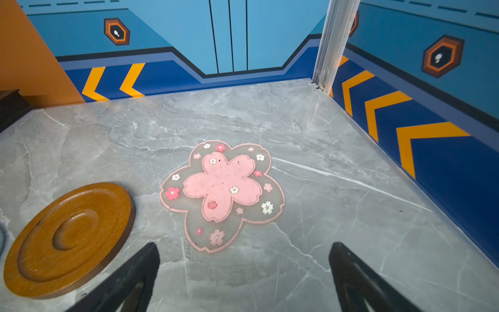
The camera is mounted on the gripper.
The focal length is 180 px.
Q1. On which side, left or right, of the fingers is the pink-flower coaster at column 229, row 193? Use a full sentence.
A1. The side of the gripper that the pink-flower coaster is on is the left.

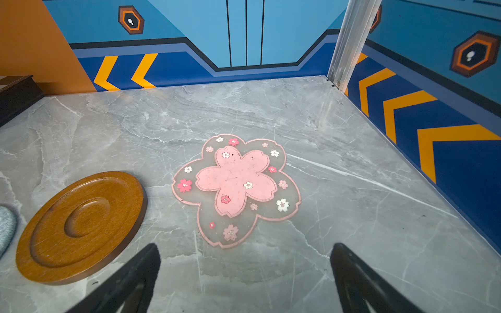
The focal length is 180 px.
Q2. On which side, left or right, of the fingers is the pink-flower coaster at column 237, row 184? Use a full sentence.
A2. The side of the gripper that the pink-flower coaster is on is the left.

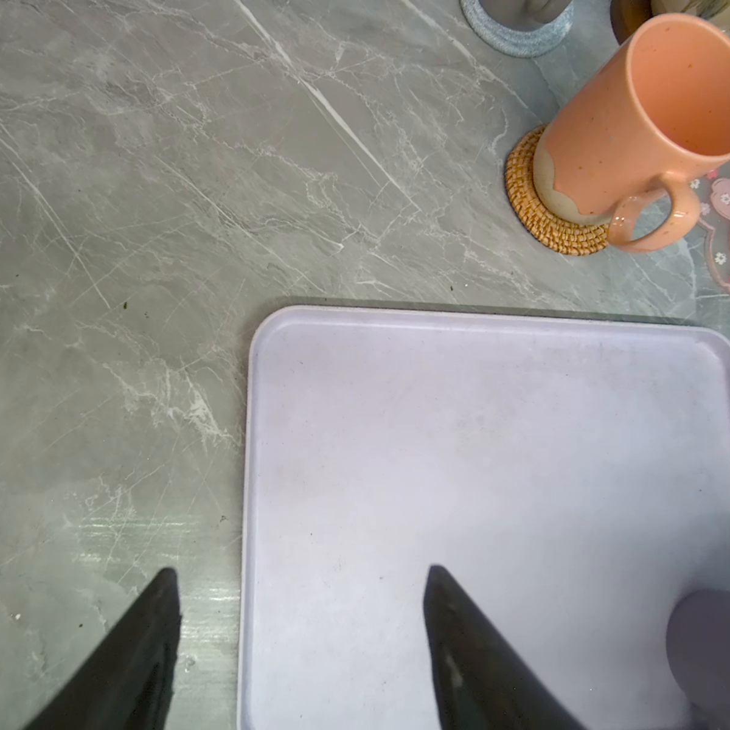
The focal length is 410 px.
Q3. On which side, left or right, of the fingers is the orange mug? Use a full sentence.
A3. The side of the gripper that the orange mug is on is the right.

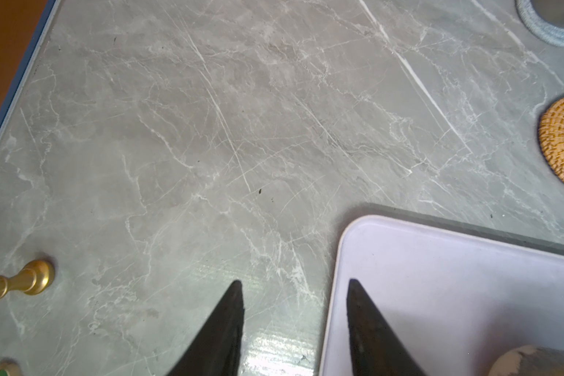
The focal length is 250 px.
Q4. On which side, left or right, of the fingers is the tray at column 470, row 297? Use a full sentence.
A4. The side of the gripper that the tray is on is the right.

